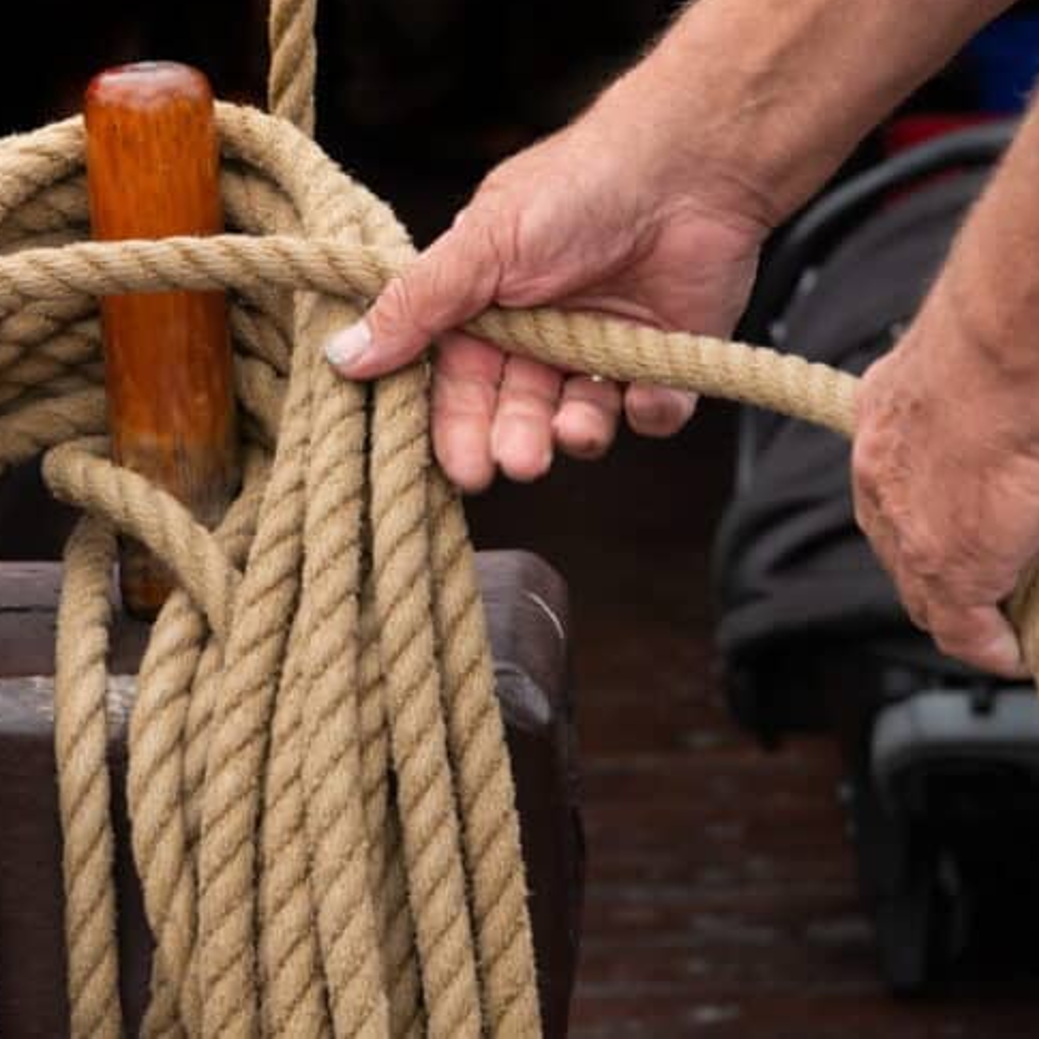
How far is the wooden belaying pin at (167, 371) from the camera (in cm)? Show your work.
Edges: (126, 64), (160, 605)
Actual size ~ 16.0 cm
Size in the image = sqrt((160 - 126)**2 + (605 - 64)**2) = 542 px
Focal length ~ 7940 px
Depth = focal length * actual size / size in the image = 7940 * 16.0 / 542 = 234.4 cm
